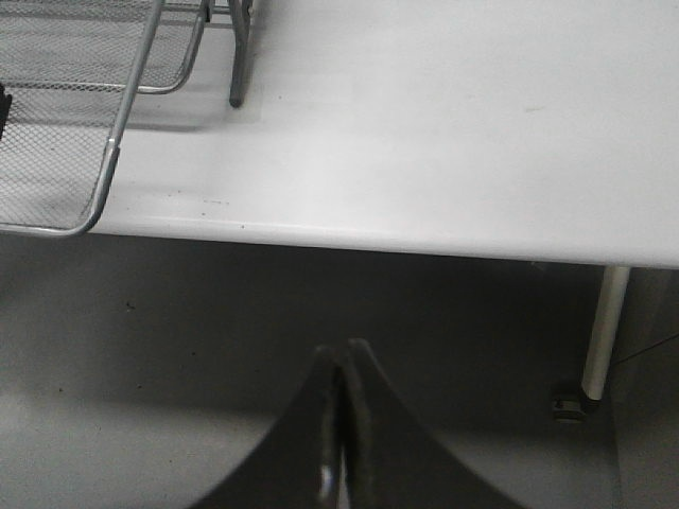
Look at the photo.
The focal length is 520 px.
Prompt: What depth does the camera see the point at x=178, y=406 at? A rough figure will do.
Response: The camera is 112 cm from the point at x=178, y=406.

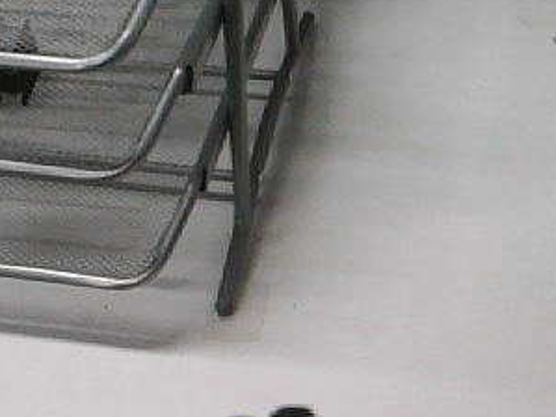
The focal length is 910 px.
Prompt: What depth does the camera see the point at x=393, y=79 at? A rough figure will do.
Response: The camera is 63 cm from the point at x=393, y=79.

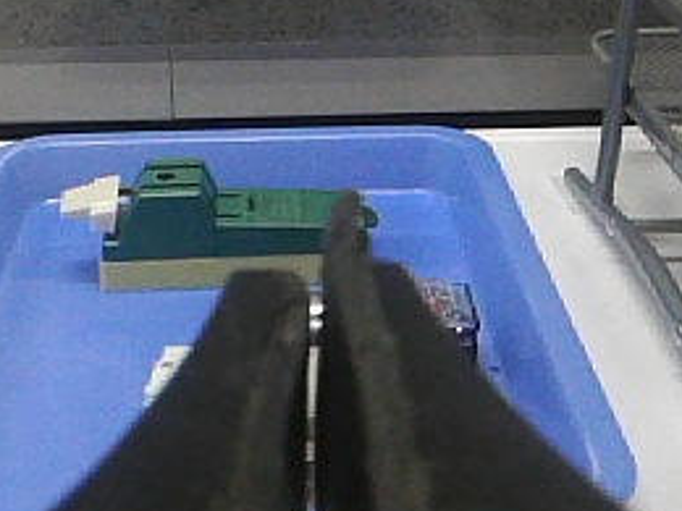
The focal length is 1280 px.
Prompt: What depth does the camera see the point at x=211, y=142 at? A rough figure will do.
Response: The camera is 67 cm from the point at x=211, y=142.

